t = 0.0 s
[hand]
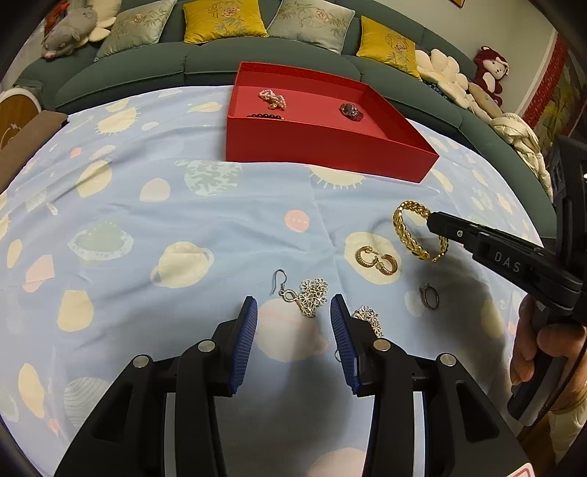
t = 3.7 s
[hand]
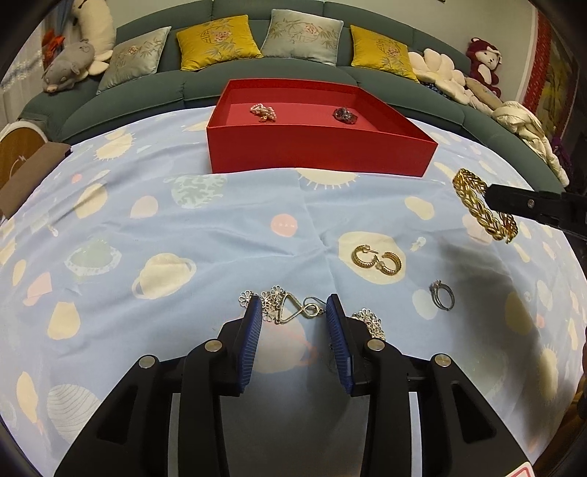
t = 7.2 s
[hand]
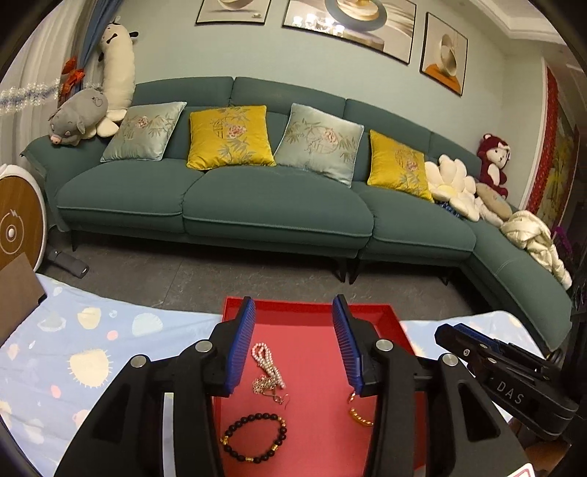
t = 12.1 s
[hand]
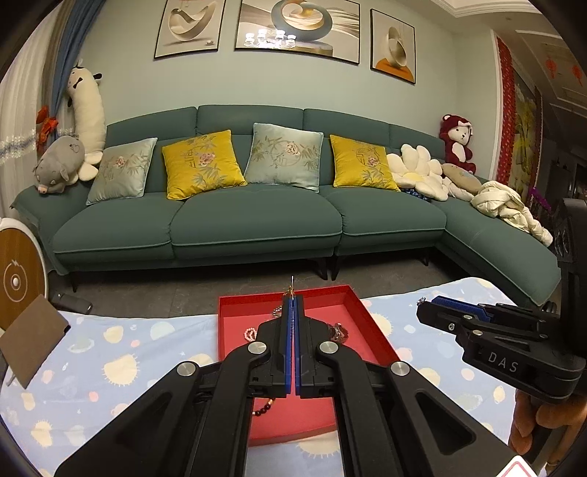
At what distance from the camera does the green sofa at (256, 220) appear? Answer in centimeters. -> About 87cm.
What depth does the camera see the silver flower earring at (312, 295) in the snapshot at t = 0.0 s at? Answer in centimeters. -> About 15cm.
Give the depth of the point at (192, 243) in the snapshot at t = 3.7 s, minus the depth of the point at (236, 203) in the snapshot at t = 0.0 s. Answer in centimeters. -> -3cm.
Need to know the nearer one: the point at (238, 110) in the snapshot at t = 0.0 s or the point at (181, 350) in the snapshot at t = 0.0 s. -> The point at (181, 350) in the snapshot at t = 0.0 s.
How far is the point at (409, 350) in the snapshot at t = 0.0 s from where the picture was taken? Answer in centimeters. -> About 14cm.
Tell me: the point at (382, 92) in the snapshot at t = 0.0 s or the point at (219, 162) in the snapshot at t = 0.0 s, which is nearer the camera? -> The point at (219, 162) in the snapshot at t = 0.0 s.
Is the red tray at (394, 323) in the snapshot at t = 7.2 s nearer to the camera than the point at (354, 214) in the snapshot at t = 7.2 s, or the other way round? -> The red tray at (394, 323) in the snapshot at t = 7.2 s.
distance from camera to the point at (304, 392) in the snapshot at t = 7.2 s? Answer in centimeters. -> About 23cm.
